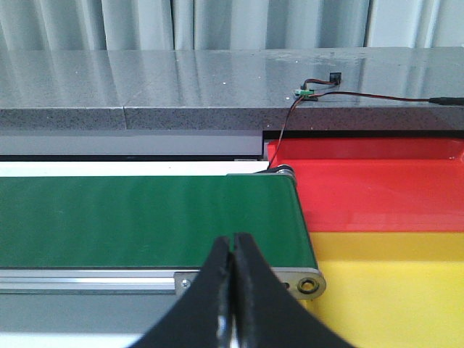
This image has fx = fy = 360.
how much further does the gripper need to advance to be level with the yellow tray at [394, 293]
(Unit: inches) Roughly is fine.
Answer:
7in
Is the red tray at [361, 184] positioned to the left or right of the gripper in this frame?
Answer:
Right
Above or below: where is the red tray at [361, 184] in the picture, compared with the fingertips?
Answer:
Above
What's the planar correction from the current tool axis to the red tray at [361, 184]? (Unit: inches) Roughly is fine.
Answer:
Right 7in, then down 5in
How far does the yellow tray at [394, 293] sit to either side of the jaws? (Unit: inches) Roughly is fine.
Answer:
Right 6in
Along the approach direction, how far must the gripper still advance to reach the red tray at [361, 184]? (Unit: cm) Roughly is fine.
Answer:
38cm
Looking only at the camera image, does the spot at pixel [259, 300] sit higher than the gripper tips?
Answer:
No
